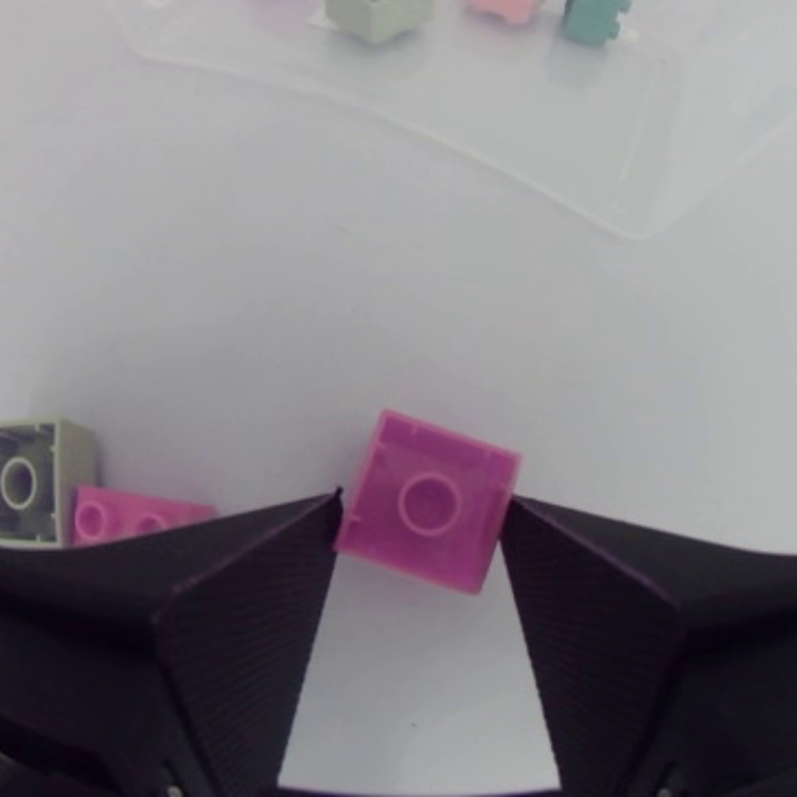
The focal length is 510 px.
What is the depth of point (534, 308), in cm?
14.1
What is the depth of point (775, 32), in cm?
23.0
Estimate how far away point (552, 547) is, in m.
0.092
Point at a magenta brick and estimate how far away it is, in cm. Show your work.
Pixel: (426, 516)
Edges: (359, 479), (502, 526)
Apparent size = √((502 − 359)² + (526 − 479)²) = 151 px
Actual size ≈ 3.7 cm
Depth = focal length × actual size ÷ apparent size = 510 × 3.7 ÷ 151 = 12.5 cm
